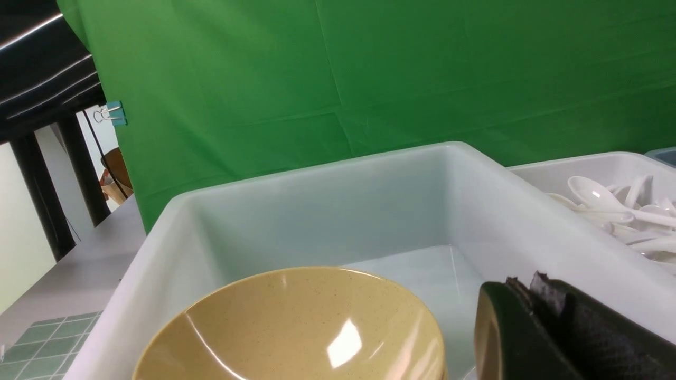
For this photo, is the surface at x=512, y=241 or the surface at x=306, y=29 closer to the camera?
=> surface at x=512, y=241
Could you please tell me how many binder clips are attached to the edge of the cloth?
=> There is one binder clip on the edge of the cloth.
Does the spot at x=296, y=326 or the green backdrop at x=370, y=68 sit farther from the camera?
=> green backdrop
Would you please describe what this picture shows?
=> A glossy tan, rounded dish sits in a whitish plastic bin in front of a green cloth, with white spoons in another bin to the right and a dark gripper at the lower right.
